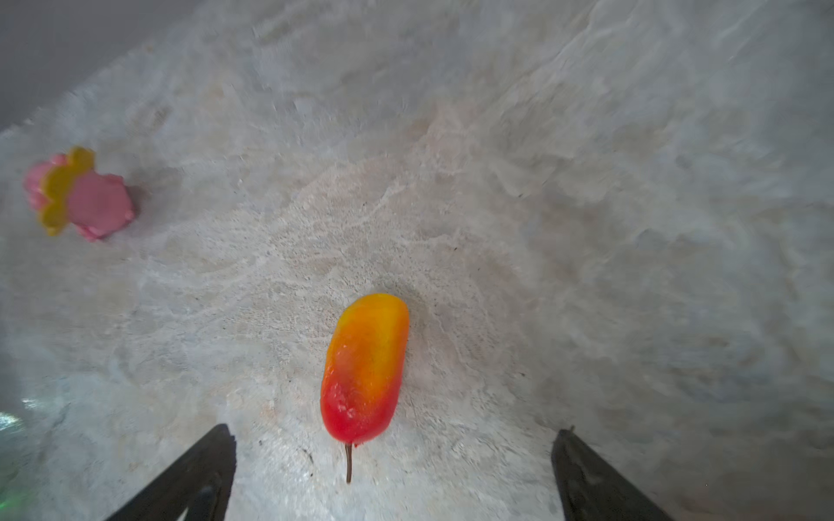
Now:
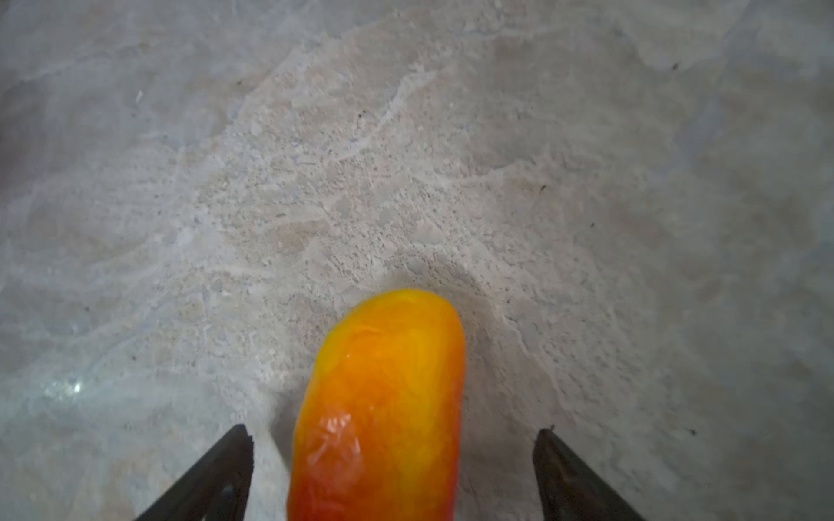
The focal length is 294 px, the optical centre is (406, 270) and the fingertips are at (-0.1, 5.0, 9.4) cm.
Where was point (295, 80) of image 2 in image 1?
[330, 182]
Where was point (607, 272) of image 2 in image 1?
[485, 293]
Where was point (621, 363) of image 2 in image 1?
[489, 339]
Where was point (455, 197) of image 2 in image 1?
[411, 250]
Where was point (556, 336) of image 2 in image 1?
[458, 324]
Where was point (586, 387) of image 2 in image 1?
[472, 350]
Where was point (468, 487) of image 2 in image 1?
[410, 402]
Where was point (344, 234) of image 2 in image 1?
[351, 266]
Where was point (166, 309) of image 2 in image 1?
[246, 301]
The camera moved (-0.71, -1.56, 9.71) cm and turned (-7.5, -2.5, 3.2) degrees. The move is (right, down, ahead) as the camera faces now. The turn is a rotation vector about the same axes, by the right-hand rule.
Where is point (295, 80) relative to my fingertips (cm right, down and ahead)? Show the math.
Same point in image 1: (330, 182)
Lens distortion: small
Without the rotation = (330, 182) rotated by (7.5, 2.5, -3.2) degrees = (334, 144)
Parallax in y = 144 - 80 = 64 px
Pixels from centre = 144 - 270 = -126 px
Depth = (focal length * move down - pixels from centre * move ahead) / parallax = (294 * (-1.56) - (-126) * 9.71) / 64 = (-458.64 - (-1223.46)) / 64 = 764.82 / 64 = 12.0 cm
Right of the camera: about -4.5 cm
Down from the camera: about -7.4 cm
Offset = (right, down, depth) - fingertips = (-4.5, -7.4, 12.0) - (-0.1, 5.0, 9.4) = (-4.4, -12.4, 2.6) cm
Would closing now pinch that exact spot? no
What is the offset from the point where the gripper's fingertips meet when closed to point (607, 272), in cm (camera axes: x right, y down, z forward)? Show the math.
Same point in image 1: (485, 293)
Lens distortion: small
Without the rotation = (485, 293) rotated by (7.5, 2.5, -3.2) degrees = (499, 250)
Parallax in x = 499 - 607 = -108 px
Pixels from centre = 499 - 406 = 93 px
Depth = (focal length * move right - pixels from centre * move ahead) / parallax = (294 * (-0.71) - 93 * 9.71) / (-108) = (-208.74 - 903.03) / (-108) = -1111.77 / (-108) = 10.3 cm
Right of the camera = (x - centre x) * depth / focal length = (607 - 406) * 10.3 / 294 = 7.0 cm
Down from the camera = (y - centre y) * depth / focal length = (272 - 270) * 10.3 / 294 = 0.1 cm
Offset = (right, down, depth) - fingertips = (7.0, 0.1, 10.3) - (-0.1, 5.0, 9.4) = (7.1, -4.9, 0.9) cm
Would closing now pinch that exact spot? no
